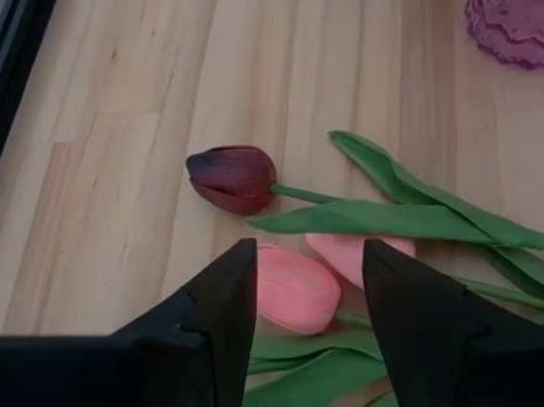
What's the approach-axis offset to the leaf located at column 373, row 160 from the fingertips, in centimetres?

9.4

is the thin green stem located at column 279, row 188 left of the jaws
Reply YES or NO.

YES

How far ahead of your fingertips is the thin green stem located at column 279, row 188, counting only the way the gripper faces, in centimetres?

9.0

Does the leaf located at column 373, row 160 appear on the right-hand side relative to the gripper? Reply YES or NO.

YES

